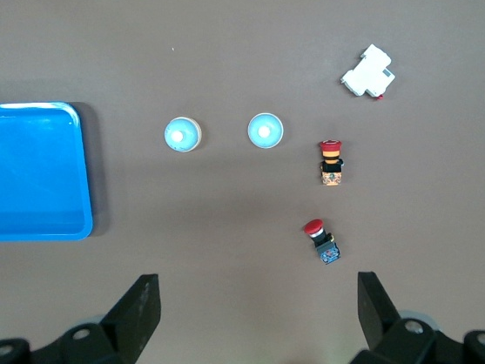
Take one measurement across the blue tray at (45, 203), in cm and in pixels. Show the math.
Real size ≈ 26.4 cm
Opposite edges: (46, 103), (46, 239)
Apparent size = 239 − 103 = 136 px
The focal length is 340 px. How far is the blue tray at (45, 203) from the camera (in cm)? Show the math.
Distance from the camera = focal length × real size / apparent size = 340 × 26.4 / 136 = 66.0 cm
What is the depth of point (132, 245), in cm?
67.2
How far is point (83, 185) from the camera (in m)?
0.62
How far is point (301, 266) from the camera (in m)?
0.66
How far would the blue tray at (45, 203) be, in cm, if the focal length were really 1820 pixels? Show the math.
Distance from the camera = focal length × real size / apparent size = 1820 × 26.4 / 136 = 353.3 cm
